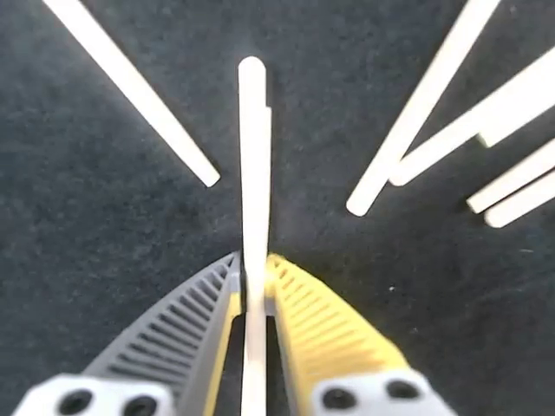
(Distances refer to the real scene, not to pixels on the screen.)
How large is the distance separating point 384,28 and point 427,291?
0.296ft

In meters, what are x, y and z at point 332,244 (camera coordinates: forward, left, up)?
(0.135, -0.022, -0.014)

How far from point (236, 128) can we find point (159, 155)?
2.6cm

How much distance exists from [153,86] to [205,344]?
2.80 inches

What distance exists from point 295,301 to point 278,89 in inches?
2.31

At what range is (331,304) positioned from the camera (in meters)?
0.103

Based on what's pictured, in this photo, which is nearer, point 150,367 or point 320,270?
point 150,367

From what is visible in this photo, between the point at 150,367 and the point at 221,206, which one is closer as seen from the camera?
the point at 150,367

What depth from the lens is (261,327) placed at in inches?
5.36

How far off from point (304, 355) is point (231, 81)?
0.074m

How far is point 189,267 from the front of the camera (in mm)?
142

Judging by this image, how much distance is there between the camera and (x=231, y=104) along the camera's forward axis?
0.114 meters

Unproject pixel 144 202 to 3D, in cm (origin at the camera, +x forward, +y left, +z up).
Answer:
(13.0, 4.1, 0.0)

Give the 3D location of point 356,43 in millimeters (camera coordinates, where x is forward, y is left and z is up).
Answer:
(105, -24, 42)

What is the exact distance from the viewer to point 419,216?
0.416 feet

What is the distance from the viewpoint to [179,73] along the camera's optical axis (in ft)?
0.362

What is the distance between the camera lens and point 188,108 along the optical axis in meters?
0.115

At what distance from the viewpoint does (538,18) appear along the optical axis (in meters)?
0.098

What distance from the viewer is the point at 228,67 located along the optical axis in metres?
0.109
